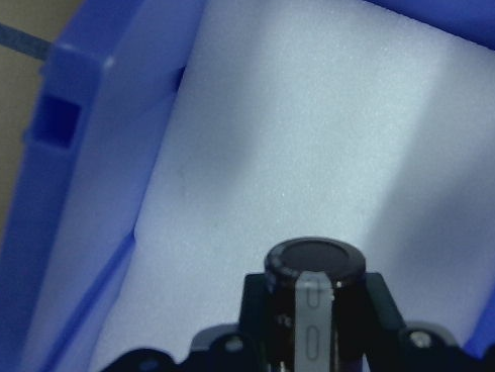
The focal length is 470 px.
1. how far the capacitor from gripper fingers
A) 252 millimetres
B) 31 millimetres
C) 125 millimetres
D) 62 millimetres
B)
